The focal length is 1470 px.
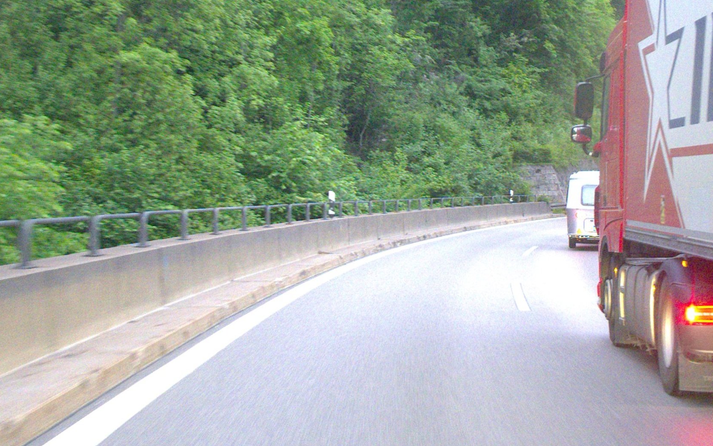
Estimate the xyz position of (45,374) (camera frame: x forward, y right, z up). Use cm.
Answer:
(1084, -230, -111)

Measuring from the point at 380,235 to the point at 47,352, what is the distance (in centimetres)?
2854

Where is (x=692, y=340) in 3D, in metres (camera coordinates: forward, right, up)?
(10.95, 2.51, -0.88)

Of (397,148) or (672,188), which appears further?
(397,148)

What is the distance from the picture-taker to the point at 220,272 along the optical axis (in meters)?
20.2

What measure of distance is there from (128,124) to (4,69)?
5358mm

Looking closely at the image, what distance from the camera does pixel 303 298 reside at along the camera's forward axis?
20.8 metres

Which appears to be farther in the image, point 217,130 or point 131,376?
point 217,130

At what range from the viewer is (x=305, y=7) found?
68066 millimetres

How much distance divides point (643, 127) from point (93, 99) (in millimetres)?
40867

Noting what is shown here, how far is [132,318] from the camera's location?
14995 millimetres

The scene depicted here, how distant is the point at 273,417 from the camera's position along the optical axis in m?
10.1

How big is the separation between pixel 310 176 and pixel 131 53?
8977 millimetres

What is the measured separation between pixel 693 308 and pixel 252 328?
6.74 meters

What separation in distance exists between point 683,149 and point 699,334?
1416mm

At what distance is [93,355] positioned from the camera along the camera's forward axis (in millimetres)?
12137

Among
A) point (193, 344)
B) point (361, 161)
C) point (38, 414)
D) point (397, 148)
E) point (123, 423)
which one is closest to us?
point (38, 414)

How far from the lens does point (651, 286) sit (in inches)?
529

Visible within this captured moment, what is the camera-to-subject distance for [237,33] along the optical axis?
62.2m

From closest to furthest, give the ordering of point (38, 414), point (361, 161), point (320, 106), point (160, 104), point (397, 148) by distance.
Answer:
1. point (38, 414)
2. point (160, 104)
3. point (320, 106)
4. point (361, 161)
5. point (397, 148)

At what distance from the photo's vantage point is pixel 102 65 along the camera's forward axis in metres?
52.4

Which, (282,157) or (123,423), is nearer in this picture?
(123,423)

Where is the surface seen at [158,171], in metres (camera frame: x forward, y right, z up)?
(50.13, -6.78, 1.73)
